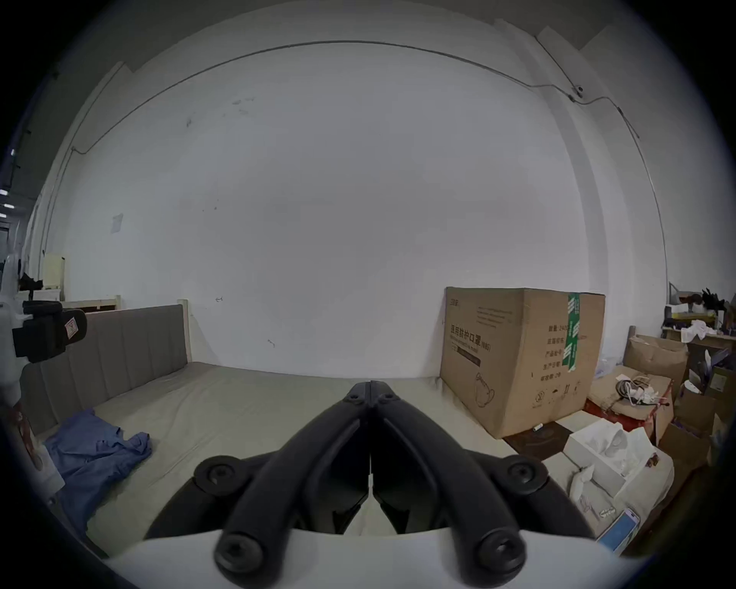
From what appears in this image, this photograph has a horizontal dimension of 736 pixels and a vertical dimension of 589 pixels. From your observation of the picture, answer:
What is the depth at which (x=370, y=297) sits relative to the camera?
1.099 metres

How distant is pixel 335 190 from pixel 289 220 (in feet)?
0.962

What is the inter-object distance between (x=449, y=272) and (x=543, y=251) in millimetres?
766

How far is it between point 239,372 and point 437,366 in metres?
1.084

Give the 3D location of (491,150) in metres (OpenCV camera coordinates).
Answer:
(0.834, -0.973, 1.100)

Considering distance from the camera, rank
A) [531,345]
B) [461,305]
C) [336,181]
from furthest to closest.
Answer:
[336,181]
[461,305]
[531,345]

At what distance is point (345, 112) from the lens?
1.051 m

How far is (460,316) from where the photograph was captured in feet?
3.072

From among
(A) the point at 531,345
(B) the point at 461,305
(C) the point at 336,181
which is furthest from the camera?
(C) the point at 336,181

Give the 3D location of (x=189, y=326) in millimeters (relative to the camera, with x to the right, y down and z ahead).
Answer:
(-1088, 195, 1029)

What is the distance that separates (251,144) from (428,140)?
110.1cm

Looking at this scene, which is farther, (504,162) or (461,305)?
(504,162)

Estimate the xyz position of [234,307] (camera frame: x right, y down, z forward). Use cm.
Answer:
(-73.6, 7.0, 105.2)

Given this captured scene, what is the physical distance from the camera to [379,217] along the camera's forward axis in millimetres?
1089

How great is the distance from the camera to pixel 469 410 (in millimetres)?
735

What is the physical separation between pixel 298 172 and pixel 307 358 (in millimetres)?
1020

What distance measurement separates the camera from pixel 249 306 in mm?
1058

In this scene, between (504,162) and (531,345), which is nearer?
(531,345)

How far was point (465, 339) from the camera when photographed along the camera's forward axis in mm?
866

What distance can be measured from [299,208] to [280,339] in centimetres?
70.1

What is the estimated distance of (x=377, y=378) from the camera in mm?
1106

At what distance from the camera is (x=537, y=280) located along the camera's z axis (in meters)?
1.150

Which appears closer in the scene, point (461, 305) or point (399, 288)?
point (461, 305)
